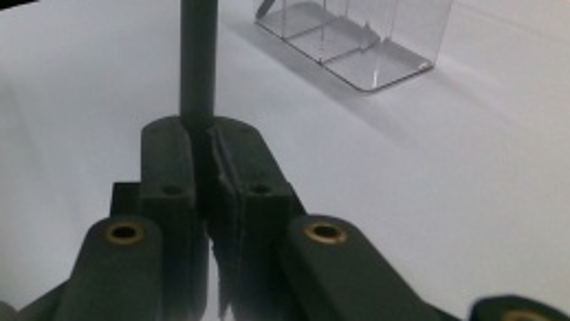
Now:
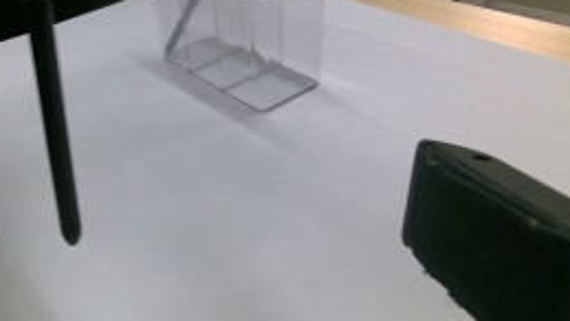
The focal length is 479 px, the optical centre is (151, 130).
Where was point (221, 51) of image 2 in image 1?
[322, 19]
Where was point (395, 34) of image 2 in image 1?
[530, 14]
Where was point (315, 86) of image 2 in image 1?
[430, 69]
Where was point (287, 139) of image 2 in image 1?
[393, 126]
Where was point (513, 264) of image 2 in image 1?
on the gripper
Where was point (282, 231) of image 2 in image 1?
[384, 233]
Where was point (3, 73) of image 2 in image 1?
[81, 23]
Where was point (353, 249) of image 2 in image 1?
[470, 265]
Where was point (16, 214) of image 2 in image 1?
[89, 175]
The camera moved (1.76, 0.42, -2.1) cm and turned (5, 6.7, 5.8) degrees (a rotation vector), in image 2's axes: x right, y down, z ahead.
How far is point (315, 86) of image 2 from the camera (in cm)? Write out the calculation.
Match in image 1: (430, 69)
Lens distortion: small
Corrected for the turn = (430, 69) rotated by (-5, -6.7, -5.8) degrees = (353, 90)
Disparity in x = 353 - 315 = 38 px
Pixels from centre = 353 - 151 = 202 px
Depth = (focal length · move right - pixels from centre · move ahead) / disparity = (479 · 1.76 - 202 · (-2.1)) / 38 = (843.04 - (-424.2)) / 38 = 1267.24 / 38 = 33.3 cm
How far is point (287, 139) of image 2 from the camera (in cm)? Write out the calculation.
Match in image 1: (393, 126)
Lens distortion: small
Corrected for the turn = (393, 126) rotated by (-5, -6.7, -5.8) degrees = (327, 146)
Disparity in x = 327 - 287 = 40 px
Pixels from centre = 327 - 151 = 176 px
Depth = (focal length · move right - pixels from centre · move ahead) / disparity = (479 · 1.76 - 176 · (-2.1)) / 40 = (843.04 - (-369.6)) / 40 = 1212.64 / 40 = 30.3 cm
